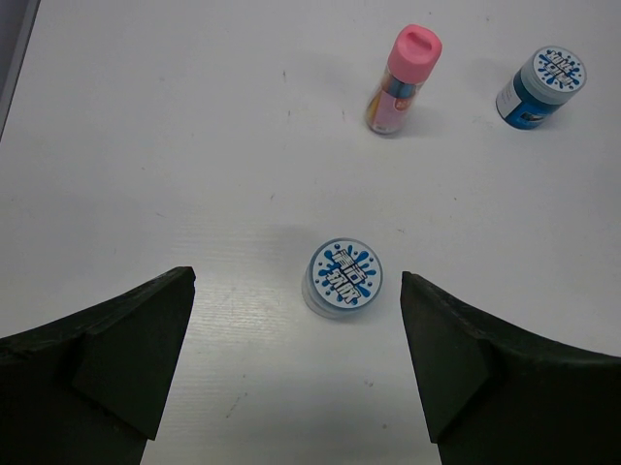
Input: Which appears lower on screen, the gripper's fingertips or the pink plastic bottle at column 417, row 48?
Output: the gripper's fingertips
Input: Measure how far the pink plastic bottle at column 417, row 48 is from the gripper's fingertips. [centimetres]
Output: 27.4 centimetres
